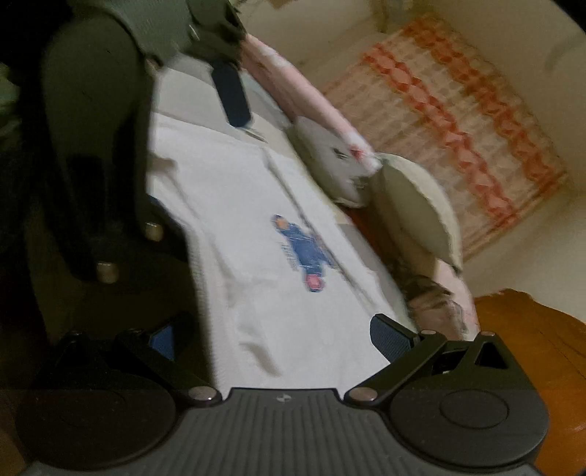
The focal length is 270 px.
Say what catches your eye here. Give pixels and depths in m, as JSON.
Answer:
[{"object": "sweatshirt", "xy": [256, 227], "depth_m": 0.282}]

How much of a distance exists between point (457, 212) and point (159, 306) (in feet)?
8.886

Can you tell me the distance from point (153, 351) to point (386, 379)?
6.9 cm

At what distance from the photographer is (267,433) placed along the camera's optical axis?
44mm

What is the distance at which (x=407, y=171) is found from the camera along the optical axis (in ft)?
2.349

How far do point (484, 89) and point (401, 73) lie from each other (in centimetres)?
93.1

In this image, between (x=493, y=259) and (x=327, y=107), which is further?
(x=493, y=259)

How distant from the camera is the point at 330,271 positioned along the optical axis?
0.379 metres

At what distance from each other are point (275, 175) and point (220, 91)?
287mm

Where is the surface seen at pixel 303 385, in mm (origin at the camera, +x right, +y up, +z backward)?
(16, -104, -194)

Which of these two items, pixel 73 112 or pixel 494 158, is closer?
pixel 73 112

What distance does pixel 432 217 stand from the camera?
28.10 inches

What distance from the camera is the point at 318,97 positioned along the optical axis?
1013 mm

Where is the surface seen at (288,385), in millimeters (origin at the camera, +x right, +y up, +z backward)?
(4, -97, -180)

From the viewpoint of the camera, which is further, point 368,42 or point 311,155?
point 368,42

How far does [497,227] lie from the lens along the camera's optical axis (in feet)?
6.596

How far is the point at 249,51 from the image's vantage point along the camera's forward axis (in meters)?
1.114

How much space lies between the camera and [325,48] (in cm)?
228.7
